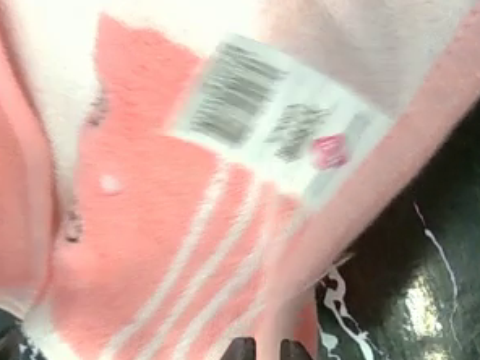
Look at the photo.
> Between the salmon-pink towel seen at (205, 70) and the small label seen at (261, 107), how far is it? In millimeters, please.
24 mm
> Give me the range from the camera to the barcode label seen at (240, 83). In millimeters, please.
206 mm
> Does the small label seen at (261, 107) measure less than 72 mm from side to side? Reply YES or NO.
YES
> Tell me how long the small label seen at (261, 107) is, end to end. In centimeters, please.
6.0 cm
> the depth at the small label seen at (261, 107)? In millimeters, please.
207 mm
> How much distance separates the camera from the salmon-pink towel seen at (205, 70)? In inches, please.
8.3 in
